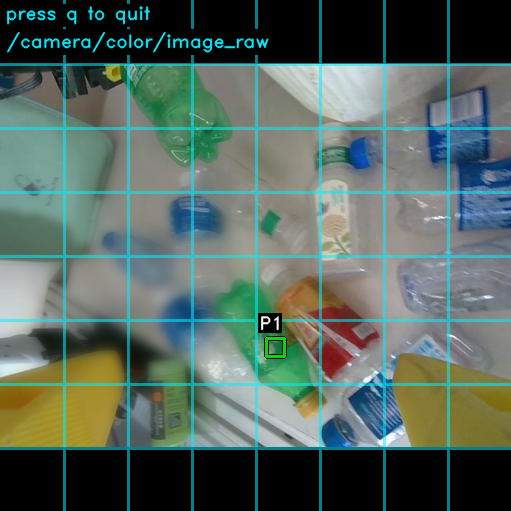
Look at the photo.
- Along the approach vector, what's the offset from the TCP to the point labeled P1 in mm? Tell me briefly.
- 172 millimetres forward.
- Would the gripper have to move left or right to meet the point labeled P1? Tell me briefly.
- Right, as far as I can tell.
